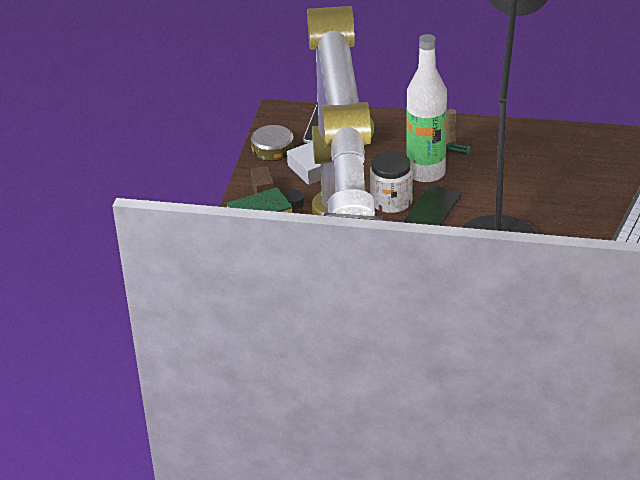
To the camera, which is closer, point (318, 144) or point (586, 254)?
point (586, 254)

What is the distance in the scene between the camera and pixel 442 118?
2807 mm

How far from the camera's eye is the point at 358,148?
2396mm

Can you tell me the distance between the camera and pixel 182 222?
221.6 centimetres

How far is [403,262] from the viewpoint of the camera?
2185mm

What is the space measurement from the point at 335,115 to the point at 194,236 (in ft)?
1.13

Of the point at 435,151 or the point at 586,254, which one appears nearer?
the point at 586,254

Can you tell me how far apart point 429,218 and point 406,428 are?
51.8 cm

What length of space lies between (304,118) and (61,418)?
1157mm

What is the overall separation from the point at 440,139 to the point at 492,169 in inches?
5.63

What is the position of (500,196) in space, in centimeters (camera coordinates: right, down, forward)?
(31.9, -7.7, 261.2)

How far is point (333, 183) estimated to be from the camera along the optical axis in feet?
8.96

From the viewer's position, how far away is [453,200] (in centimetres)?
282.1

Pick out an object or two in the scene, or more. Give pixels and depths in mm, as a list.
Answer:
- cylinder (450, 126): 2945 mm
- phone (433, 206): 2808 mm

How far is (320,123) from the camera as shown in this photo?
2.65 metres

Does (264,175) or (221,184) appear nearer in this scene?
(264,175)

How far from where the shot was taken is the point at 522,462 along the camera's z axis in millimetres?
2400

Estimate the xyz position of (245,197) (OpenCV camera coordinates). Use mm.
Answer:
(-141, -81, 2804)
